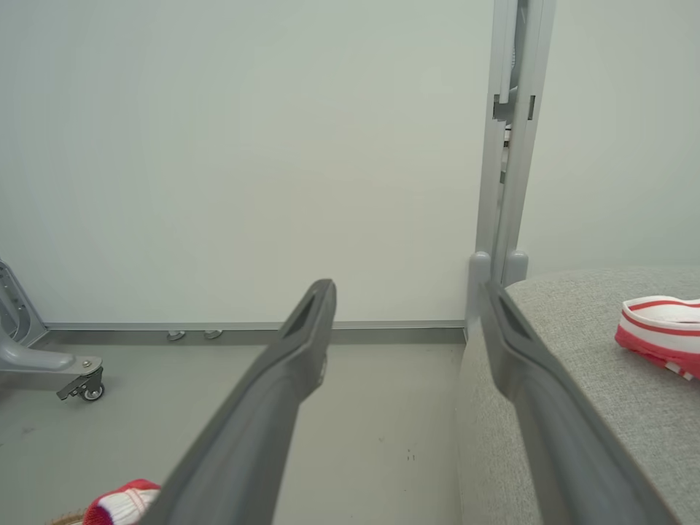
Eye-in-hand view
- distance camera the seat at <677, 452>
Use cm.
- 17.4 centimeters.
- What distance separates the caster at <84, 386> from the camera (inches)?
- 28.2 inches.
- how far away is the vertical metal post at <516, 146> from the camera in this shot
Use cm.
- 53.9 centimeters.
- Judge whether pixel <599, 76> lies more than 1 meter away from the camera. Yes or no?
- No.
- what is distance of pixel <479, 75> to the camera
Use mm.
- 501 millimeters.
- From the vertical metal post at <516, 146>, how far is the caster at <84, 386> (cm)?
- 88.4 centimeters.
